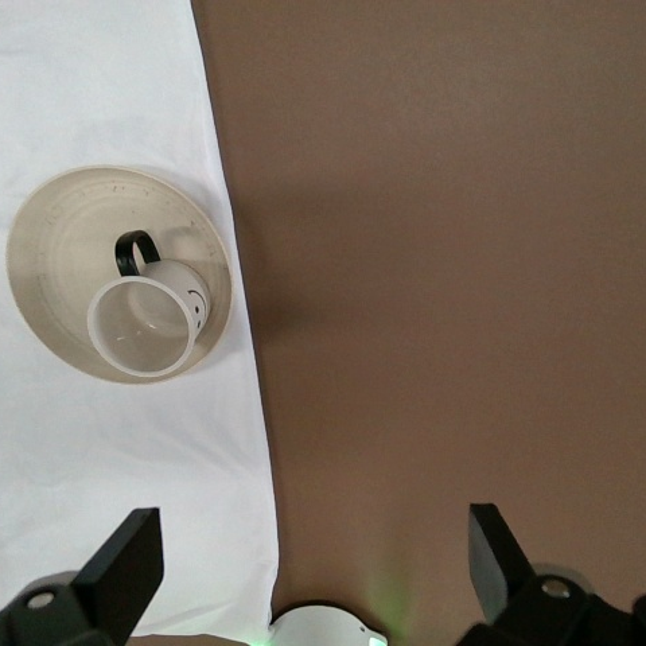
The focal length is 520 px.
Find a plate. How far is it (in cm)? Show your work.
Location: (67, 228)
Edges: (8, 274), (229, 274)
Apparent size = 229 - 8 = 221 px
True size: about 22.0 cm
Depth = focal length * true size / apparent size = 520 * 22.0 / 221 = 51.8 cm
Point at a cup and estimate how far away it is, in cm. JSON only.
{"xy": [148, 315], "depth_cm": 54.5}
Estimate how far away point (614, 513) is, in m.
0.64
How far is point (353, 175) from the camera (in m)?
0.51
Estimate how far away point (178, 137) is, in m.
0.49
